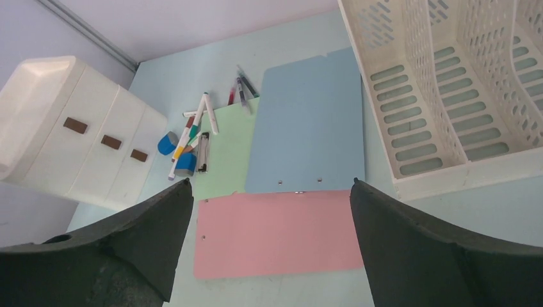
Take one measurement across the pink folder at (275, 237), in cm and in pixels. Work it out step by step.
Physical size ≈ 13.5 cm
Endpoints: (273, 194), (278, 273)
Apparent size = sqrt((278 - 273)^2 + (273 - 194)^2) = 79 px
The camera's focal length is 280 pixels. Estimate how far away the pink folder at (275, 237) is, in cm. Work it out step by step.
Depth = focal length * physical size / apparent size = 280 * 13.5 / 79 = 47.8 cm
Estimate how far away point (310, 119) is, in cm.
53.1
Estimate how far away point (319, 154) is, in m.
0.489
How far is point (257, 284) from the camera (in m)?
0.452
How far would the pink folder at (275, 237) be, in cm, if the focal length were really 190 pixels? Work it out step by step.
Depth = focal length * physical size / apparent size = 190 * 13.5 / 79 = 32.5 cm
